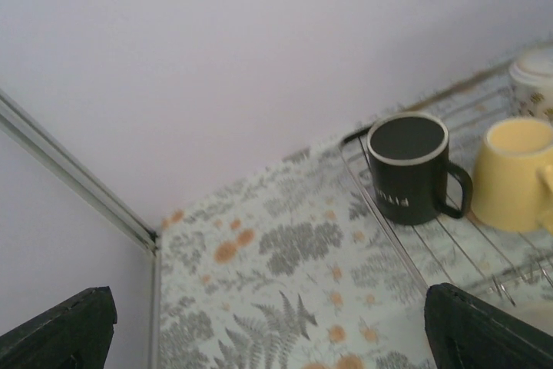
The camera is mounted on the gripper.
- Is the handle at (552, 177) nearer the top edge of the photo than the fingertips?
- Yes.
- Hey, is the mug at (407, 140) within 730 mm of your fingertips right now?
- Yes
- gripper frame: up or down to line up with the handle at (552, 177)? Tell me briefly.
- Move down.
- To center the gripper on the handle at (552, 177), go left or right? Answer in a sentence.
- Aligning the TCP with the handle at (552, 177) requires a shift to the right.
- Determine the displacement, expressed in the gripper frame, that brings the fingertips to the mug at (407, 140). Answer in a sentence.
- The gripper should go 152 mm right, 37 mm down and 274 mm forward.
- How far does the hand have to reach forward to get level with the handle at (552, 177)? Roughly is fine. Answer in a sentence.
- The approach depth from the fingertips to the handle at (552, 177) is about 201 mm.
